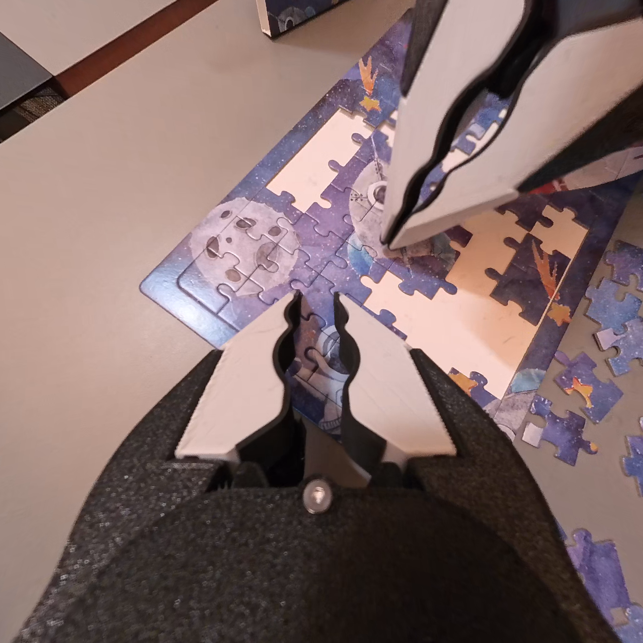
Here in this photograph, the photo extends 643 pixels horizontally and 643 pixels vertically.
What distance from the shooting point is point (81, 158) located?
0.167m

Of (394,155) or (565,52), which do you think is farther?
(394,155)

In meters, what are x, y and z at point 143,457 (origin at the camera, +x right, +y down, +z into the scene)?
(-0.041, 0.031, 0.062)

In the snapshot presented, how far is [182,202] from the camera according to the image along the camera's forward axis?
0.541 ft

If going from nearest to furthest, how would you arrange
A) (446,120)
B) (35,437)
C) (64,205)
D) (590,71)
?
(590,71) < (446,120) < (35,437) < (64,205)

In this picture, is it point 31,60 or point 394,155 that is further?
point 31,60

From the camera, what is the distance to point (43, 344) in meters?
0.141

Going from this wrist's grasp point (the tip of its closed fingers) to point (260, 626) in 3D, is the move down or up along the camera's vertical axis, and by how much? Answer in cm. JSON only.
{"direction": "down", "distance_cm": 5.7}

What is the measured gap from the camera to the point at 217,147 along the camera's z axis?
176 mm

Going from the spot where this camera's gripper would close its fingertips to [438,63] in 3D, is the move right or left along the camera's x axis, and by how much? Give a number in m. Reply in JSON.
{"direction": "right", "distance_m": 0.041}

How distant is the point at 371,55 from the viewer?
203 millimetres

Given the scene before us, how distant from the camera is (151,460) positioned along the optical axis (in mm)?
61

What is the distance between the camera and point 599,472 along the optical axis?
145mm

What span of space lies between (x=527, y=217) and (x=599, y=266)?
5.6 cm

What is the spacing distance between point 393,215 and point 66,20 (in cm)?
27.5

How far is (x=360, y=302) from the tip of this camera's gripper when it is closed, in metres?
0.024

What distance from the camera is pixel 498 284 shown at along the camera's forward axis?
6.53 inches

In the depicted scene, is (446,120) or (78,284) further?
(78,284)

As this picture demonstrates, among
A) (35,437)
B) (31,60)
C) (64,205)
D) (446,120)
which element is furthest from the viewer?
(31,60)

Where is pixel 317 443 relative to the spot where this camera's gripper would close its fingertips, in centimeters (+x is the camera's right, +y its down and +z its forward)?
(-0.2, 7.7, -1.4)

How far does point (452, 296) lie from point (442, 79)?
10.4 cm

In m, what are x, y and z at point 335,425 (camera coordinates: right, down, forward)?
(0.007, 0.054, 0.141)

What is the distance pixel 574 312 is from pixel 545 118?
0.131 m

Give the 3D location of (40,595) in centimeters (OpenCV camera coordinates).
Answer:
(-12.2, 11.8, 11.7)

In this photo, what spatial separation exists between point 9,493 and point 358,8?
38.1 centimetres

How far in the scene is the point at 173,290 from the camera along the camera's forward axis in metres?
0.152

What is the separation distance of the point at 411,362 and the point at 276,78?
0.727ft
